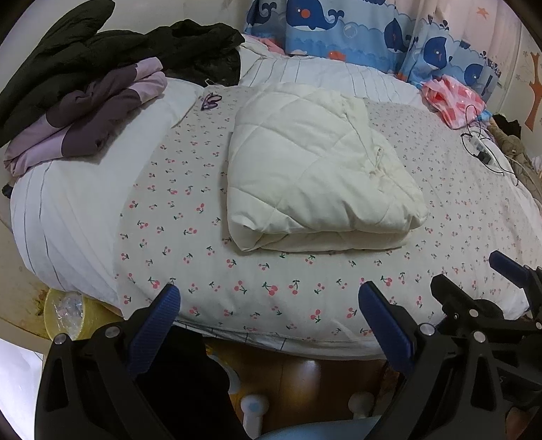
Operator: The spot at column 255, row 69 is further than the spot at column 235, row 396 by how much? Measure in centimeters. Answer in JSON.
Robot: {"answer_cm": 26.2}
Operator: How much distance separates the camera from the spot at column 262, row 248? Measure in centimeters. Answer in JSON.
Robot: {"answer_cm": 28.1}
Operator: Could you tell me how far apart the cream-white quilted padded garment at column 321, row 165 and the cherry-print sheet at column 254, row 288 really are? Measure in centimeters. Answer in JSON.
Robot: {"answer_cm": 16.5}
Operator: I'd like to know which is nearer the camera: the spot at column 183, row 218 or the spot at column 252, row 290. Answer in JSON.
Robot: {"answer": "spot at column 252, row 290"}
Operator: I'd like to know how much farther the spot at column 154, row 182 is than the cherry-print sheet at column 254, row 288 from where the camera is. Measure in centimeters. Answer in JSON.
Robot: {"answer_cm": 8.0}
